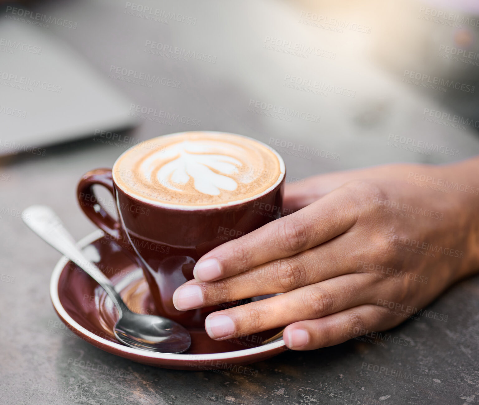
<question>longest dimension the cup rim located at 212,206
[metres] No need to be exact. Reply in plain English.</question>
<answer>The span of the cup rim located at 212,206 along its longest direction is 0.08 m.</answer>
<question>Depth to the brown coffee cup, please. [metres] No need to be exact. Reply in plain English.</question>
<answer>The distance from the camera to the brown coffee cup comes out to 0.33 m.</answer>
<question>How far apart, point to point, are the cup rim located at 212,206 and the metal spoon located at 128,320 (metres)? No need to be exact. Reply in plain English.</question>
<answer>The distance of the cup rim located at 212,206 from the metal spoon located at 128,320 is about 0.08 m.</answer>
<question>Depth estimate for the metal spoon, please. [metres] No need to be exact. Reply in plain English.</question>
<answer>The image puts the metal spoon at a depth of 0.36 m.</answer>
